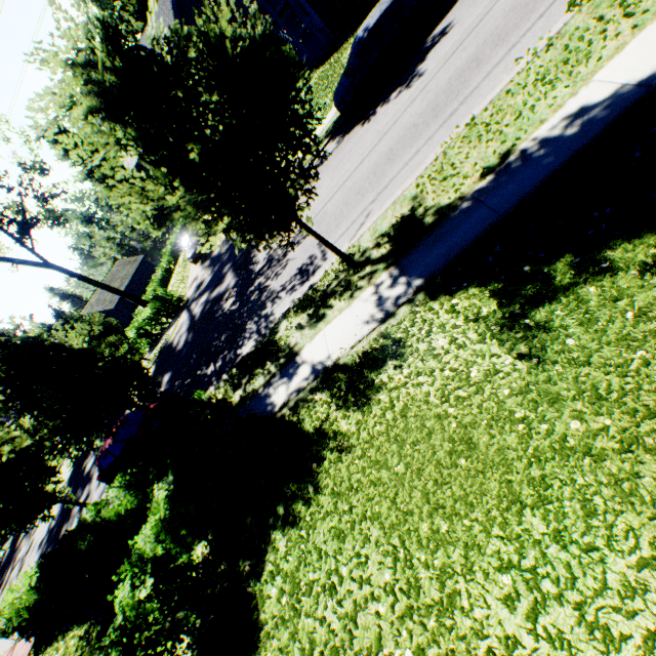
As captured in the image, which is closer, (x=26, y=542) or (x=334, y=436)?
(x=334, y=436)

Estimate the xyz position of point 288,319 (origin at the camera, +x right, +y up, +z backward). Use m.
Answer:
(-1.11, 0.25, -9.27)

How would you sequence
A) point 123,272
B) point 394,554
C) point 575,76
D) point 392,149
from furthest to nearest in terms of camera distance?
point 123,272 → point 392,149 → point 575,76 → point 394,554

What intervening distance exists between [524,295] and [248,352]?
8.09 m

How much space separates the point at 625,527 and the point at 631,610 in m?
0.51

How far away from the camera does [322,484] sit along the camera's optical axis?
517 centimetres

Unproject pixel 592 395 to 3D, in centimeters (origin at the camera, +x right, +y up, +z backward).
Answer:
(244, -62, -302)

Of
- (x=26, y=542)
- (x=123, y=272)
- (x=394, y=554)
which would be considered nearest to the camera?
(x=394, y=554)

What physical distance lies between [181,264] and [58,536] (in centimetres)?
2294

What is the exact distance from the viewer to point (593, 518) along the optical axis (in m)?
2.63

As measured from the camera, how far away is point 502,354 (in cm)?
405

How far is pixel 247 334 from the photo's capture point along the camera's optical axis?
11516 mm

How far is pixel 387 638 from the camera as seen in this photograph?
3.30 metres

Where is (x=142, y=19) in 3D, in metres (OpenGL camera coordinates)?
(-31.99, 53.26, -56.72)

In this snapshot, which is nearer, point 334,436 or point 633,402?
point 633,402

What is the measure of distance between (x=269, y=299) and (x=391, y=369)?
22.9ft

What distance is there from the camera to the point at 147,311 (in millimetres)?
23234

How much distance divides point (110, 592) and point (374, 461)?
10.5 metres

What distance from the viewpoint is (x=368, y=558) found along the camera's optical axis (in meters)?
3.91

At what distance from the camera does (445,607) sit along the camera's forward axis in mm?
3021

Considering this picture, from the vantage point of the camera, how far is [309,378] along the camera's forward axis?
23.6 feet

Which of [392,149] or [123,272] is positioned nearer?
[392,149]

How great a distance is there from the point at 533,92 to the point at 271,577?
9.29 m
